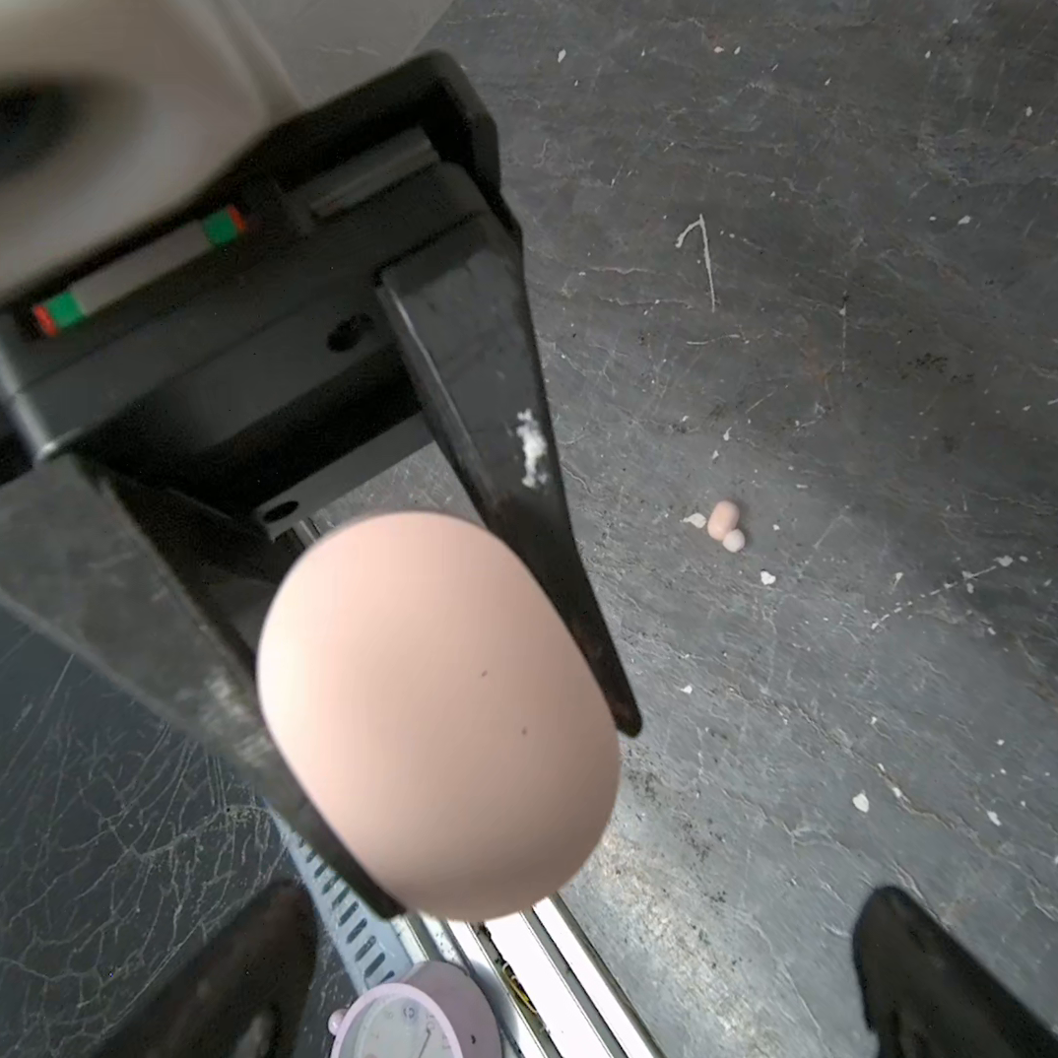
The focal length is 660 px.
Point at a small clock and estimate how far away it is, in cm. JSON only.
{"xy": [421, 1046], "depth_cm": 34.1}
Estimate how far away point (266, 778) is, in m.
0.093
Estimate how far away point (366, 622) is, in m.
0.086
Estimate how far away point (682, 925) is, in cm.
33.6
